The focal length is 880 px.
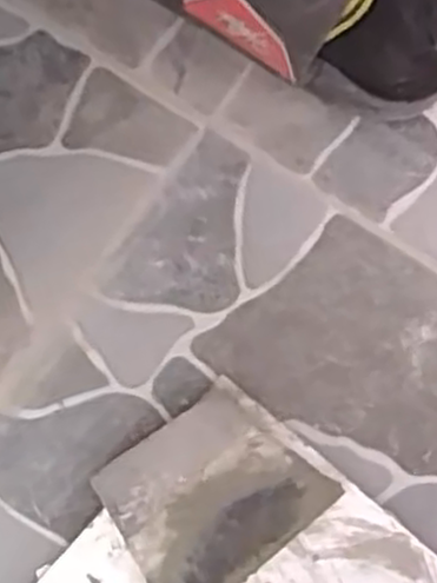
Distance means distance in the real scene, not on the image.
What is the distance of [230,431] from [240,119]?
18.4cm

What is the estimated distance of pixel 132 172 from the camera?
0.50 meters

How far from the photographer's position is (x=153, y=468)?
1.373 ft

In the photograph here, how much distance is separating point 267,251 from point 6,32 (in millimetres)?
199

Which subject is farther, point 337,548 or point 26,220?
point 26,220

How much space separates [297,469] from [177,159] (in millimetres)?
189

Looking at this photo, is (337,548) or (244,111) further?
(244,111)

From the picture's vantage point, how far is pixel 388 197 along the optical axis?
48.6 cm

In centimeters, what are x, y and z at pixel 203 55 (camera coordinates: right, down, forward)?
(-0.7, -13.1, 52.5)

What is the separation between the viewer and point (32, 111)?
521 millimetres

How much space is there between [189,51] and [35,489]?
259 millimetres

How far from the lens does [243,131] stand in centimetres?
50.6

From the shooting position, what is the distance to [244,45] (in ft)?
1.68

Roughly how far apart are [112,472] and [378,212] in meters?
0.20

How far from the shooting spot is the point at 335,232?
0.48 meters

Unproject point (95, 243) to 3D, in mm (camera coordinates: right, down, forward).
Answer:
(-65, -24, 489)

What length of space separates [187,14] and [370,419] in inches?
10.00

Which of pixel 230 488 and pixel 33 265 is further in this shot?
pixel 33 265

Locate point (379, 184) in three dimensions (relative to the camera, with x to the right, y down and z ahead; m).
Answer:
(0.089, -0.058, 0.490)

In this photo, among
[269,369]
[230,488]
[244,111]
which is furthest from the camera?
[244,111]

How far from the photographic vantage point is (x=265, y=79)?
517 mm

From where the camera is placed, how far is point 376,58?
474 mm

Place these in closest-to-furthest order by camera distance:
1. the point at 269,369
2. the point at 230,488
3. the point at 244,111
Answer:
the point at 230,488, the point at 269,369, the point at 244,111
